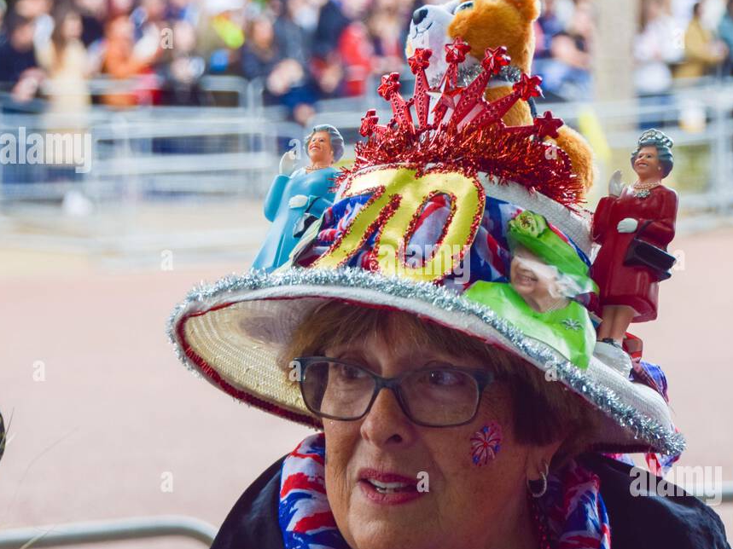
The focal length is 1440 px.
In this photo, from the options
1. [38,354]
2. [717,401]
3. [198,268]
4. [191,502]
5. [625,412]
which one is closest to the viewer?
[625,412]

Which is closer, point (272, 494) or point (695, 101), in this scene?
point (272, 494)

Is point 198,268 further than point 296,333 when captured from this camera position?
Yes

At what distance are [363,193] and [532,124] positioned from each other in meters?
0.30

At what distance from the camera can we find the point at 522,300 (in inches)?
79.1

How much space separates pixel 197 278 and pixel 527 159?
9628 mm

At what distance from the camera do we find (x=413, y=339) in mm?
2056

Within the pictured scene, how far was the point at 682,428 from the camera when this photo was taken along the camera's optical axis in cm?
738

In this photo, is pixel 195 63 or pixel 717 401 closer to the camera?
pixel 717 401

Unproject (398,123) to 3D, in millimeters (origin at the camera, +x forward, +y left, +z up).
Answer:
(2211, -50, 232)

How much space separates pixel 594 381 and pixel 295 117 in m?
11.7

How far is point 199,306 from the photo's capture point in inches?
85.3

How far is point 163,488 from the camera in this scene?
6.76 meters

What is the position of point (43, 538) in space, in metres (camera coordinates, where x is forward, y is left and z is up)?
(2.89, 0.64, -0.53)

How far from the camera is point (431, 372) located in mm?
2039

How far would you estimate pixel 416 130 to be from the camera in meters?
2.20

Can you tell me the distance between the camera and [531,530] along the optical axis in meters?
2.24

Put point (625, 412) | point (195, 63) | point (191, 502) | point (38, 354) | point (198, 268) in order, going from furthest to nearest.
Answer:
point (195, 63) > point (198, 268) > point (38, 354) > point (191, 502) > point (625, 412)

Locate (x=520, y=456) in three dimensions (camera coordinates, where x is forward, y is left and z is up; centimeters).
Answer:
(213, -23, -27)

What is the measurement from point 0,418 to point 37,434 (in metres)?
5.85

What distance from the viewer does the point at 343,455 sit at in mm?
2073

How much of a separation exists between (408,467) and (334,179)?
53cm

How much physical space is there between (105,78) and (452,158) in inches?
496
